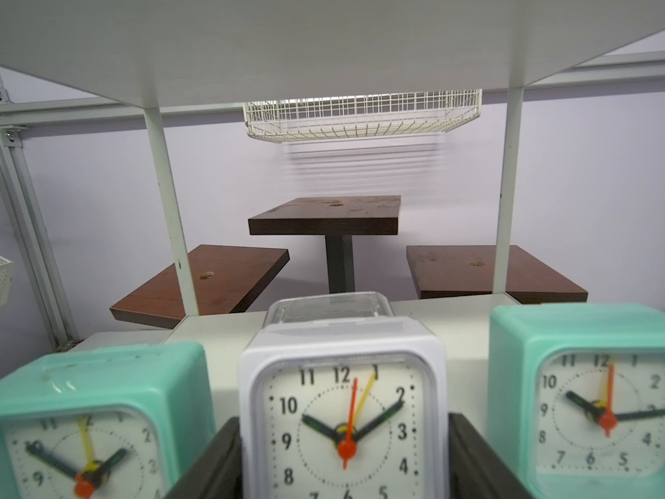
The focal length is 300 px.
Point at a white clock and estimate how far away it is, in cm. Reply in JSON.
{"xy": [326, 418], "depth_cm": 7.5}
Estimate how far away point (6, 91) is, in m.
0.505
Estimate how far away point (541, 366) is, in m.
0.098
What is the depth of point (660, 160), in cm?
48.1
